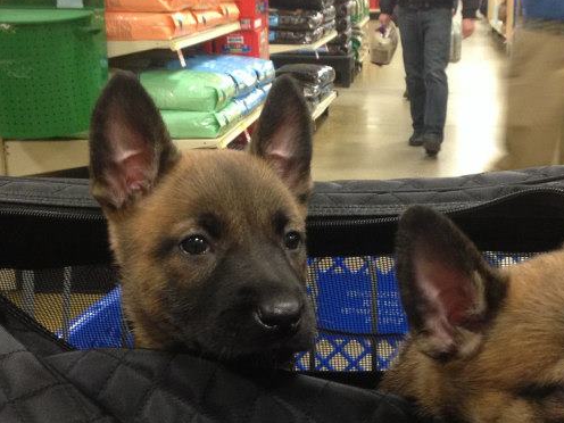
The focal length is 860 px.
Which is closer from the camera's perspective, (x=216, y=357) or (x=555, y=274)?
(x=555, y=274)

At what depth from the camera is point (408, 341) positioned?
4.91ft

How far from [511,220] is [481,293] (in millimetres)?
532

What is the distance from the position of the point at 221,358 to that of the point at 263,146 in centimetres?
55

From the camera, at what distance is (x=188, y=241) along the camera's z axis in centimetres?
153

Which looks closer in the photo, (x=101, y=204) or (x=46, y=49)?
(x=101, y=204)

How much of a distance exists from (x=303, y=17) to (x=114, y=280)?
6.21 meters

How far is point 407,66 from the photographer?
306 inches

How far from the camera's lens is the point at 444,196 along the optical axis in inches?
63.4

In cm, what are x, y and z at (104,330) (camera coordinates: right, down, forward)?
(-40, 27, 201)

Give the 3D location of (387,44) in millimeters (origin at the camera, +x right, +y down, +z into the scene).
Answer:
(1768, -2782, 14357)

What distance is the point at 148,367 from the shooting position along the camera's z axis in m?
1.24

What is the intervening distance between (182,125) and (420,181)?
85.2 inches

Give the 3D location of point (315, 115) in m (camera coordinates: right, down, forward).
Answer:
(0.30, -0.84, 7.56)

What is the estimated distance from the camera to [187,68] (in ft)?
13.4

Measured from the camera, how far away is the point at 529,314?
1.11 meters

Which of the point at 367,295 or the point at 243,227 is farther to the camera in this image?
the point at 367,295

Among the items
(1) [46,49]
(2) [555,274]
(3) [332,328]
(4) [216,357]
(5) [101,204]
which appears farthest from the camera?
(1) [46,49]

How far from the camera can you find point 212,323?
1.40 metres

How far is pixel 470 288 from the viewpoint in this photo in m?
1.16

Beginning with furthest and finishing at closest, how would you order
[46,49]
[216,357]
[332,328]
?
[46,49] → [332,328] → [216,357]

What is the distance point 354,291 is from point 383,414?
0.68 meters

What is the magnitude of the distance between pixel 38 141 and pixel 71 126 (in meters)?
0.36
